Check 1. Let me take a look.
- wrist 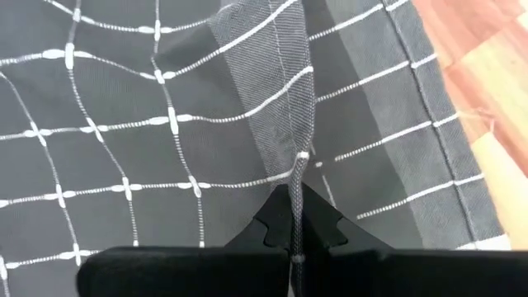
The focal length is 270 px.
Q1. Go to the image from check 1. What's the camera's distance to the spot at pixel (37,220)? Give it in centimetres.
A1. 14.0 centimetres

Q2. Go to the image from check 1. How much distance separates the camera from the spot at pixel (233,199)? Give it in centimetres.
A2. 13.5 centimetres

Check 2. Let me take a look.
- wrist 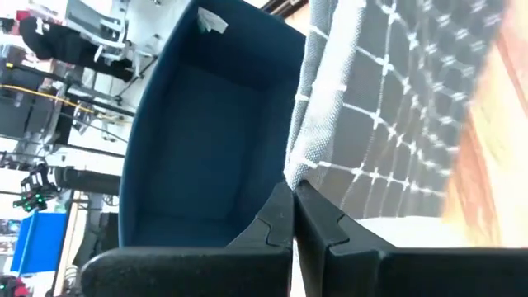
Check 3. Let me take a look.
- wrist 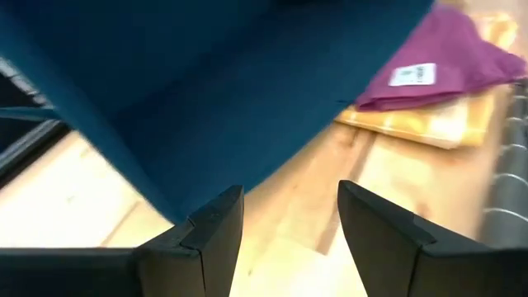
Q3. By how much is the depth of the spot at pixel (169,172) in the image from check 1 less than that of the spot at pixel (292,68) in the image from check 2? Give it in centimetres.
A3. 46.4 centimetres

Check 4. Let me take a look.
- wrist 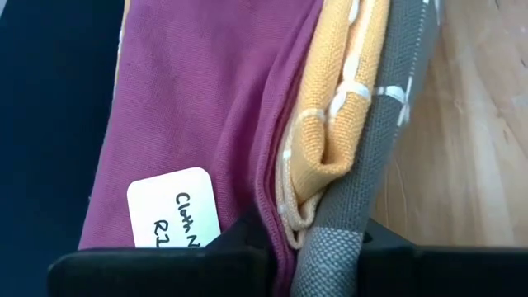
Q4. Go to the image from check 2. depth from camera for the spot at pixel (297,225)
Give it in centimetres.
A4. 8.8 centimetres

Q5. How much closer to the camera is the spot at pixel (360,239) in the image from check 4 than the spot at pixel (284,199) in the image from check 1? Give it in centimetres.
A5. 2.9 centimetres

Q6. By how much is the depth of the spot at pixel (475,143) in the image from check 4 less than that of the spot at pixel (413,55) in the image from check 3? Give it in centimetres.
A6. 19.2 centimetres

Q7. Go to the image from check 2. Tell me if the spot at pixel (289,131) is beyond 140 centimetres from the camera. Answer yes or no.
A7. No

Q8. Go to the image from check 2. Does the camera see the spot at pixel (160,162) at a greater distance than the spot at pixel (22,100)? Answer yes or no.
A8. No

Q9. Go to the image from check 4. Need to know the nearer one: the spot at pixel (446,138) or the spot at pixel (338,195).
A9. The spot at pixel (338,195)

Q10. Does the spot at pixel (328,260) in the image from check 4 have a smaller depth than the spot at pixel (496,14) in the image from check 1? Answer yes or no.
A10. Yes

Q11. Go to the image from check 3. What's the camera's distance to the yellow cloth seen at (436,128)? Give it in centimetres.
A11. 21.5 centimetres

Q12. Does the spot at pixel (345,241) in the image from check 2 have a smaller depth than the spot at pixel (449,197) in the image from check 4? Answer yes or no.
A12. Yes

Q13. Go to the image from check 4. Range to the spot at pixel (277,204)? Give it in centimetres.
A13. 7.3 centimetres

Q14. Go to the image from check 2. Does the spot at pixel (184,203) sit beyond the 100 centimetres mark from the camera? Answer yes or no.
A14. No

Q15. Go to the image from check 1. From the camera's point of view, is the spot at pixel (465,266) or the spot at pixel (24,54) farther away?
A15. The spot at pixel (24,54)

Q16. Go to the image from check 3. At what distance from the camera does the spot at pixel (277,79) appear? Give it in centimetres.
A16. 31.1 centimetres

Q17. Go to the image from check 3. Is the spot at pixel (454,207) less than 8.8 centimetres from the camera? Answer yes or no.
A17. No

